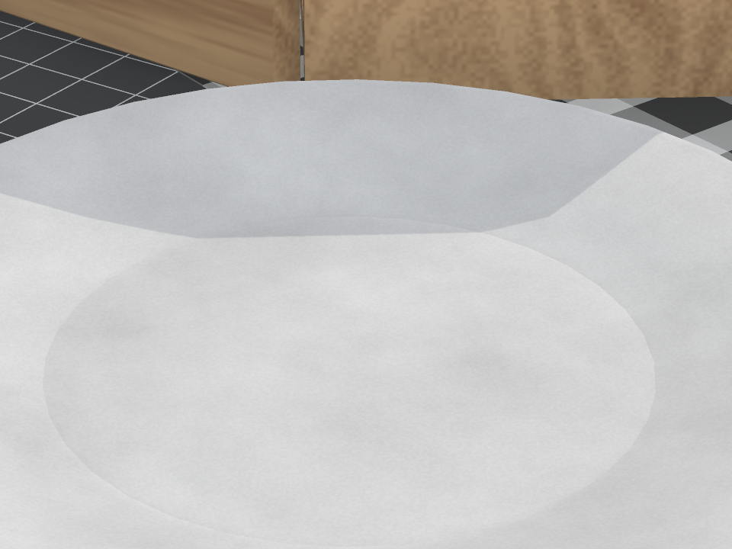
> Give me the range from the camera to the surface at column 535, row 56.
about 24.7 inches
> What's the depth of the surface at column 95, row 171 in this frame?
about 21.9 inches
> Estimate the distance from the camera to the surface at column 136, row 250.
about 21.1 inches
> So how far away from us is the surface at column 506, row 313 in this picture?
about 20.1 inches
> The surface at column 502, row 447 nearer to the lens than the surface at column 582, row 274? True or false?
true
